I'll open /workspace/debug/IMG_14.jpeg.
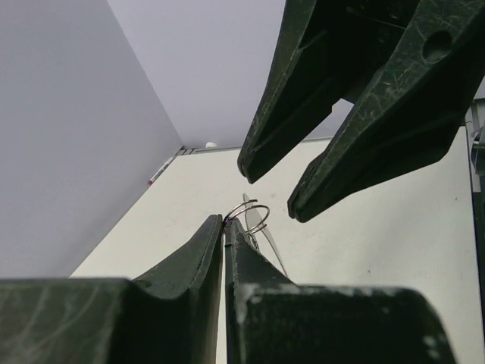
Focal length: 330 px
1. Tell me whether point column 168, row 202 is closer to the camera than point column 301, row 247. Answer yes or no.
No
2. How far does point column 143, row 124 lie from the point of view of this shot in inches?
36.0
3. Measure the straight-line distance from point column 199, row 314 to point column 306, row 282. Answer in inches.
16.2
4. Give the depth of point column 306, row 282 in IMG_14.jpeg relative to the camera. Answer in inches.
17.9
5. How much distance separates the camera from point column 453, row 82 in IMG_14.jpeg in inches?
5.4
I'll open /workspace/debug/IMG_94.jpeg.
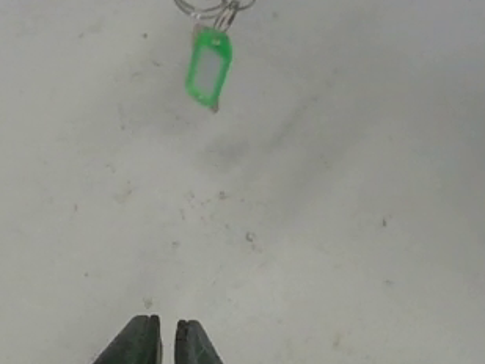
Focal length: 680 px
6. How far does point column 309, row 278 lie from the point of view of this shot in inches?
16.0
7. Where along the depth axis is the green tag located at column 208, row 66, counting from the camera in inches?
19.6
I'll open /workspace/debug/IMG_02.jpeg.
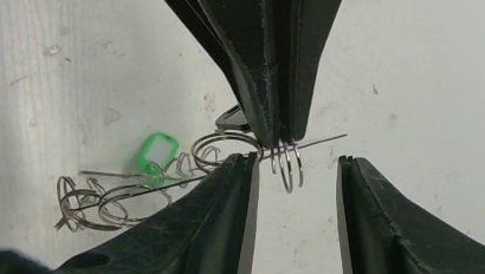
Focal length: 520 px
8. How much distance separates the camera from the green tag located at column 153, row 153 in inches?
15.4
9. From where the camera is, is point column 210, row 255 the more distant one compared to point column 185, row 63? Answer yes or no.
No
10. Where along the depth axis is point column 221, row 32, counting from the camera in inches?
4.8
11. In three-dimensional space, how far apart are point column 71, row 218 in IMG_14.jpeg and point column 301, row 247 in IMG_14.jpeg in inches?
20.8
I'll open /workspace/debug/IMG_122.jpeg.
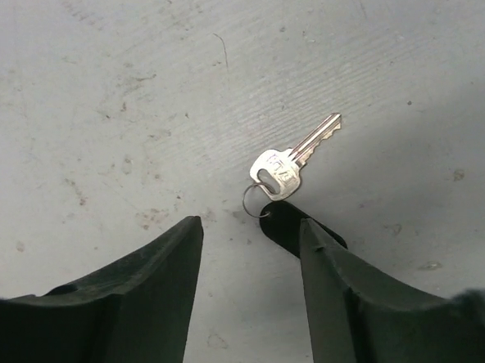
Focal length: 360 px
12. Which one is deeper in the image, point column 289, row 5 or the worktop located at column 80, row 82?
worktop located at column 80, row 82
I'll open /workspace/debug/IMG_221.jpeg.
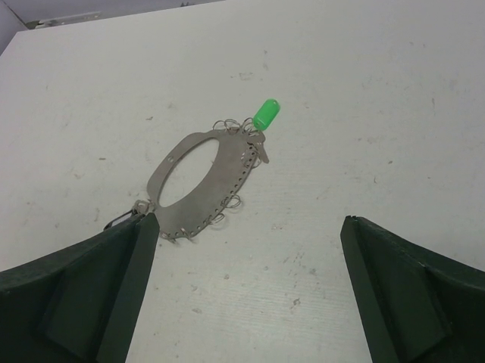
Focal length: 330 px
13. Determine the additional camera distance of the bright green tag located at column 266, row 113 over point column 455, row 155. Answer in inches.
3.6
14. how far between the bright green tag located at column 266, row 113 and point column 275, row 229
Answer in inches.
6.3
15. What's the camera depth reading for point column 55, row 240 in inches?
17.3
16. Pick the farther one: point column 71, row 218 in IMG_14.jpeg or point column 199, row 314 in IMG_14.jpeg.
point column 71, row 218 in IMG_14.jpeg
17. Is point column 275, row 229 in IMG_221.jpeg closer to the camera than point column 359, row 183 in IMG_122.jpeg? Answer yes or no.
No
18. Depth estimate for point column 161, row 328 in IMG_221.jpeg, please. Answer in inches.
13.5
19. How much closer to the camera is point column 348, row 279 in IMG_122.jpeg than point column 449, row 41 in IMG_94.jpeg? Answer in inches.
19.2
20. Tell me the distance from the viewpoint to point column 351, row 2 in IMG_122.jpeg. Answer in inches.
6.2
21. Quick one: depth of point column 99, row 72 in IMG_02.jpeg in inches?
14.9
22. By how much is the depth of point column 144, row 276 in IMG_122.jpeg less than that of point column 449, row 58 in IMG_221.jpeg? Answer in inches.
12.8
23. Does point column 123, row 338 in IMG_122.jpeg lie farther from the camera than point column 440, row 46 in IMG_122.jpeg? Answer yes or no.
No
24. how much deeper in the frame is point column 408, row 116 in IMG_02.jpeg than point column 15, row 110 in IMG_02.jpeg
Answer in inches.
7.8
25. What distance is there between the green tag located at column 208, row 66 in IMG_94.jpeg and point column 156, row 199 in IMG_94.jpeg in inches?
4.9
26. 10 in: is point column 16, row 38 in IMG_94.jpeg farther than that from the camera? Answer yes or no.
Yes
